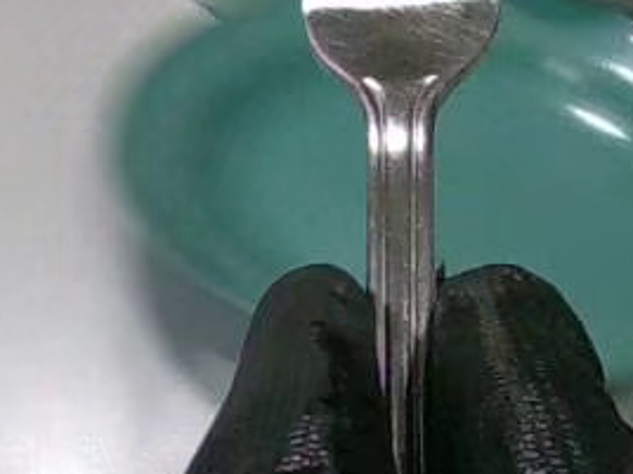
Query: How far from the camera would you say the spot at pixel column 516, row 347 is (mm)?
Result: Maybe 76 mm.
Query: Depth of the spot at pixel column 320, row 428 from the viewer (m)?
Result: Roughly 0.068 m.
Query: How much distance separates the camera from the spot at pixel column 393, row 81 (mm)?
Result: 114 mm or so.
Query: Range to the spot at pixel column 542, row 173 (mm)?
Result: 323 mm, roughly.
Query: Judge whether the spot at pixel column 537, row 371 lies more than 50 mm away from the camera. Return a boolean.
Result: true
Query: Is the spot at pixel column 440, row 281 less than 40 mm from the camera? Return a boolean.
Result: false
